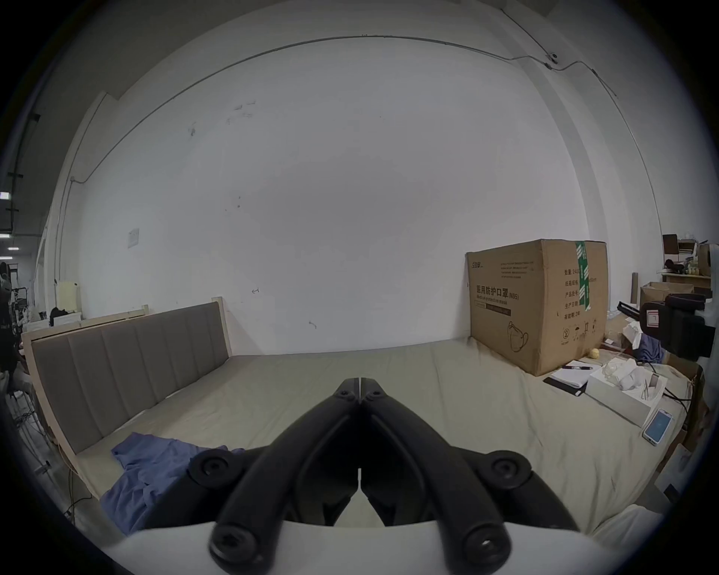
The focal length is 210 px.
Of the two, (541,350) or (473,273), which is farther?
(473,273)

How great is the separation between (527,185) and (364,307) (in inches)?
56.19

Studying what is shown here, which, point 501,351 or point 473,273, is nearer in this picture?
point 501,351

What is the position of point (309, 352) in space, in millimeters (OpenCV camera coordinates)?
(-292, 373, 1189)

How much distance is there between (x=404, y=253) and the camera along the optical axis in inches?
45.19

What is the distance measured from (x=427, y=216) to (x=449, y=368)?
816mm

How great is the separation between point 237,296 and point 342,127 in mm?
1255

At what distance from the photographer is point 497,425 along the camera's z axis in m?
0.403

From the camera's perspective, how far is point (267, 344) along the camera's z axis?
119.1 cm

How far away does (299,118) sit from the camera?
3.613 feet

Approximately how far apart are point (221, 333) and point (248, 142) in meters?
1.296

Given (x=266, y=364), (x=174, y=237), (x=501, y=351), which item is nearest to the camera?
(x=501, y=351)

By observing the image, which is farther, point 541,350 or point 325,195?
point 325,195

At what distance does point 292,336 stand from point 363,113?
1.494 meters

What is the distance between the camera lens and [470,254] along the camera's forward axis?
1.100m

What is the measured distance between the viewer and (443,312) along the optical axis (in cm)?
116.3

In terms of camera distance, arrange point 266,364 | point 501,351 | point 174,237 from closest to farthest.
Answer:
point 501,351, point 266,364, point 174,237

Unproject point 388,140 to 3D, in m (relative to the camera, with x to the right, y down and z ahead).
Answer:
(0.179, -0.910, 1.102)

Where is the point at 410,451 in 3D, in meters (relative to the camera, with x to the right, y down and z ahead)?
(0.015, 0.048, 0.050)

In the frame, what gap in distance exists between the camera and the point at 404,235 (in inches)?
44.94

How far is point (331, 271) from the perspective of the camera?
3.811 feet

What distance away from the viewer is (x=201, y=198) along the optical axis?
114.3 cm

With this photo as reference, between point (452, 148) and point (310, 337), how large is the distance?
4.836 feet
